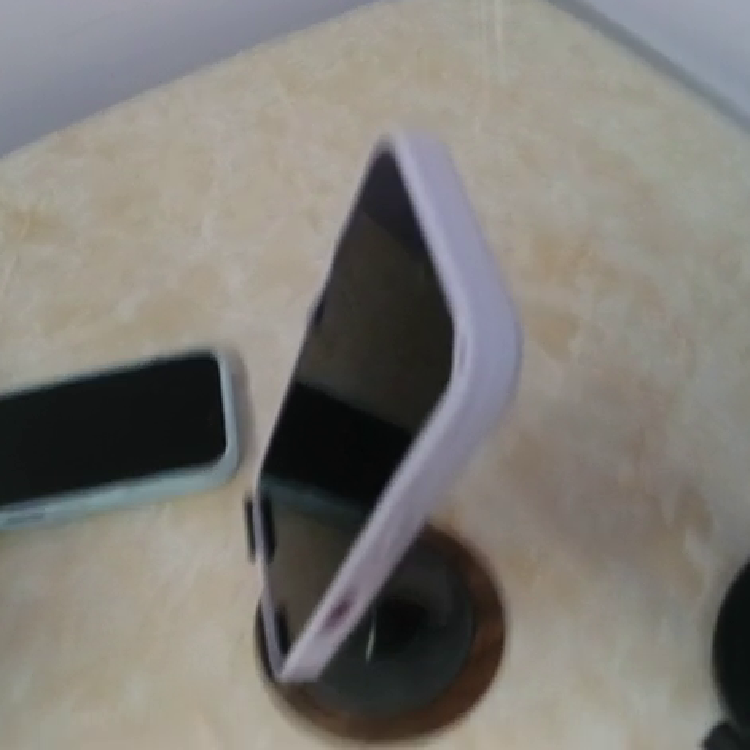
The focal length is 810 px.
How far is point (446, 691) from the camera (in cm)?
27.2
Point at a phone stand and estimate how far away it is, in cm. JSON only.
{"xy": [421, 658], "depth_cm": 27.8}
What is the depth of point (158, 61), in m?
0.593
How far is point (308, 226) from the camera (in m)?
0.442
